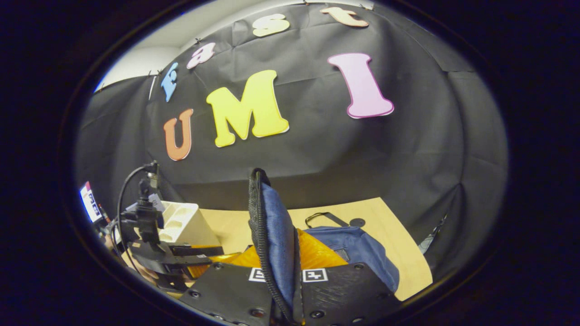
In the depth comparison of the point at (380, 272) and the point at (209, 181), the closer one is the point at (380, 272).
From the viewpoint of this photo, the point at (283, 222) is 3.7 in away.
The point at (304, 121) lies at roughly 20.0 in from the camera.
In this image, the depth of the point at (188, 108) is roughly 23.5 in.
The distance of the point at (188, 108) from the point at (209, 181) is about 19.1 in.
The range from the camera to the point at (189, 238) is 12.1 in.
